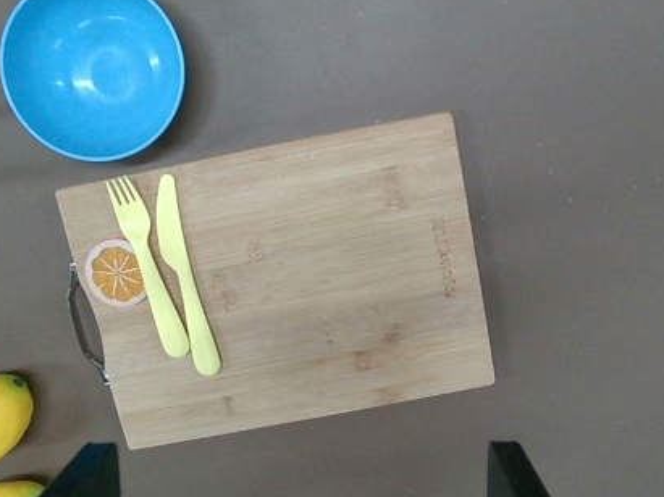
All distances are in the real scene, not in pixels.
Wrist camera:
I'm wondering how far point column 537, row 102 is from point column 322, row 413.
321 millimeters.

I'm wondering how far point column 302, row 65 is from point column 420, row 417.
322 millimeters.

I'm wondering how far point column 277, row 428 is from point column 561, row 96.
376 millimeters.

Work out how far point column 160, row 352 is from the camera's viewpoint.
541 millimeters.

